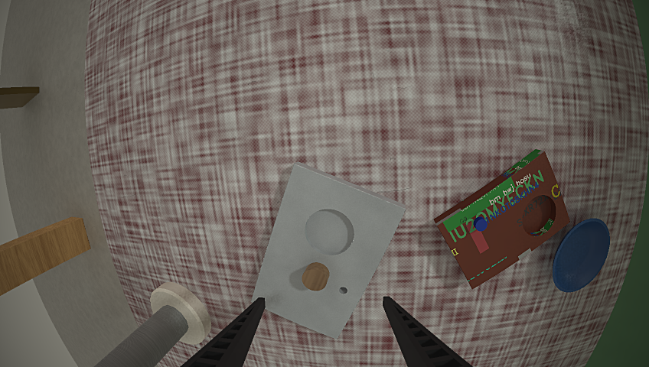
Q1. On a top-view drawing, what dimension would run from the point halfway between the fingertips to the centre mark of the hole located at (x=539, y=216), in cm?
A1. 17cm

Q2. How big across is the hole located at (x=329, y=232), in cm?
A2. 4cm

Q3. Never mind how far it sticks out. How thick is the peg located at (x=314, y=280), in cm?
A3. 2cm

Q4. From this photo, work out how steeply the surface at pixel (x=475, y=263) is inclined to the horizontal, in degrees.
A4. 0°

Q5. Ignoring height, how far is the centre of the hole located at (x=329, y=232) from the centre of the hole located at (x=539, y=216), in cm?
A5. 18cm

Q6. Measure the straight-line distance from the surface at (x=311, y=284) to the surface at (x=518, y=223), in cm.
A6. 18cm

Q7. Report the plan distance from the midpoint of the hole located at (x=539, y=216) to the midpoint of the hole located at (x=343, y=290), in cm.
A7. 19cm

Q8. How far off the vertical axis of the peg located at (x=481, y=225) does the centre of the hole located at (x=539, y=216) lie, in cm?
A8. 6cm

